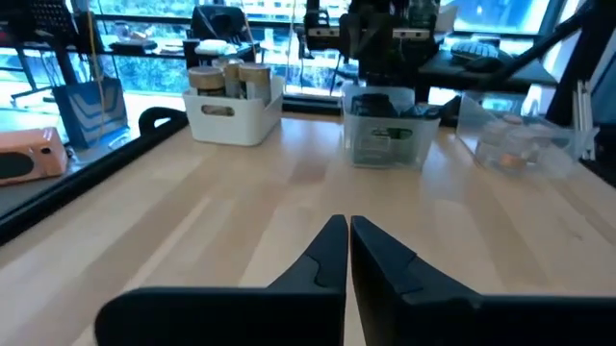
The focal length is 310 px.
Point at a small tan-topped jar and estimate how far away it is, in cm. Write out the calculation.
Position in the image: (255, 81)
Edges: (241, 85), (270, 84)
Size in the image = √((270 - 241)² + (85 - 84)²) = 29 px
Real size ≈ 5.2 cm
Depth = focal length · real size / size in the image = 310 · 5.2 / 29 = 55.6 cm
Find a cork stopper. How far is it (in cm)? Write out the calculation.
Position in the image: (206, 77)
Edges: (189, 77), (223, 77)
Size in the image = 223 - 189 = 34 px
Real size ≈ 5.4 cm
Depth = focal length · real size / size in the image = 310 · 5.4 / 34 = 49.2 cm
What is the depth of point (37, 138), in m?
1.904
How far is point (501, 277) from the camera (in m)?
0.289
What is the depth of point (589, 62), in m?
0.522
